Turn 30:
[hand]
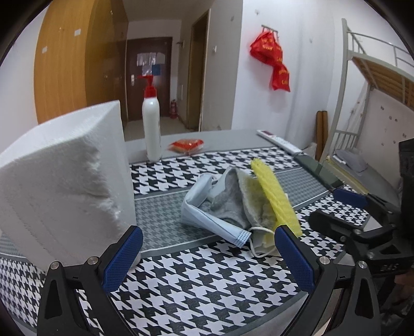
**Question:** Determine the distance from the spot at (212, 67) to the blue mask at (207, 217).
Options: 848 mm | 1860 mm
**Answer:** 1860 mm

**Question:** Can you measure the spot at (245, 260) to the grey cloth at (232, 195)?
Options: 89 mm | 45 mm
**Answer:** 89 mm

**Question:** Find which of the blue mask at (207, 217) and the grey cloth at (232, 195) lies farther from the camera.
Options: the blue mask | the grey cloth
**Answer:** the grey cloth

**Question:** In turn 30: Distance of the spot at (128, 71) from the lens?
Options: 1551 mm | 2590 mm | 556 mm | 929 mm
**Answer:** 2590 mm

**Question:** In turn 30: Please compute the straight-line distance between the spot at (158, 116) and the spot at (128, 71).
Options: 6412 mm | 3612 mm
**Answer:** 3612 mm

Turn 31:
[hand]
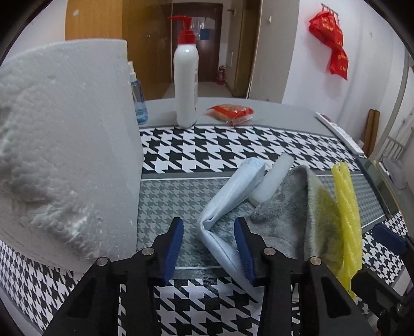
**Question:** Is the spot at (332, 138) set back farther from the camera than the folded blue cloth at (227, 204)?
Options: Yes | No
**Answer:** Yes

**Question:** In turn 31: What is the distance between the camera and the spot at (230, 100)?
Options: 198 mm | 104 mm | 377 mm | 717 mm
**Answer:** 377 mm

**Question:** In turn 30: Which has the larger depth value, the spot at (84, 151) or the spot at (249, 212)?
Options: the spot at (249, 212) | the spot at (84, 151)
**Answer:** the spot at (249, 212)

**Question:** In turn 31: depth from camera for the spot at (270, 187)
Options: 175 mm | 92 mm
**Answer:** 175 mm

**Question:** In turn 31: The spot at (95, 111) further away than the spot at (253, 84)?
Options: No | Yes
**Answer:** No

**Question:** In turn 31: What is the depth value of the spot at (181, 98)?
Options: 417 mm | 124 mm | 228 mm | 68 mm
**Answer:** 228 mm

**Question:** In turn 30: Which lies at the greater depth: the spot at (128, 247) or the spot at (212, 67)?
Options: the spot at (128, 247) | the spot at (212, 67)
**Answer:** the spot at (212, 67)

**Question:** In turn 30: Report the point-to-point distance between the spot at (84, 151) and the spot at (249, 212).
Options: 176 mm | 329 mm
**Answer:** 176 mm

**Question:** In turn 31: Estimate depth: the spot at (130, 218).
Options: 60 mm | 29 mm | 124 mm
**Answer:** 124 mm

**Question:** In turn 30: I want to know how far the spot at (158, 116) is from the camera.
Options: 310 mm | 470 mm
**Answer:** 310 mm

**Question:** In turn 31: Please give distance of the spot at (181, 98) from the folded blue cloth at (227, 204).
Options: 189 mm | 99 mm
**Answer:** 189 mm

